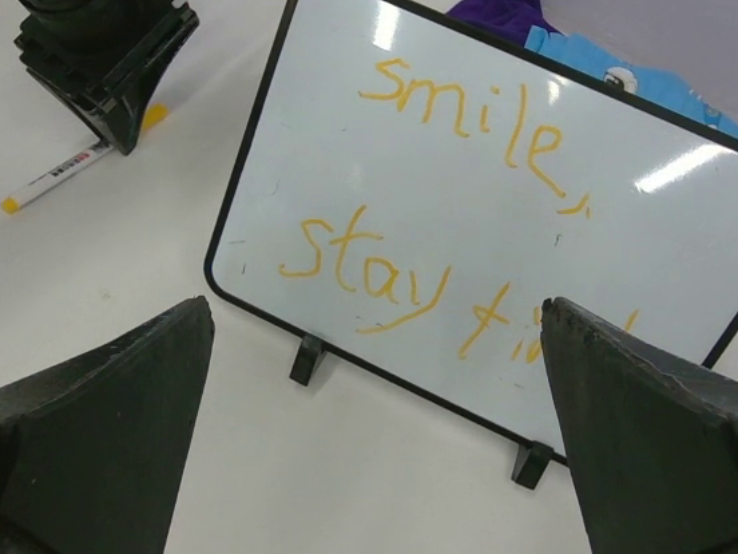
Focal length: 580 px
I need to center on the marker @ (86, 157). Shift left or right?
Left.
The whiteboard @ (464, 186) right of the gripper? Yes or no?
Yes.
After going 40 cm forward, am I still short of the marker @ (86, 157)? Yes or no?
No.
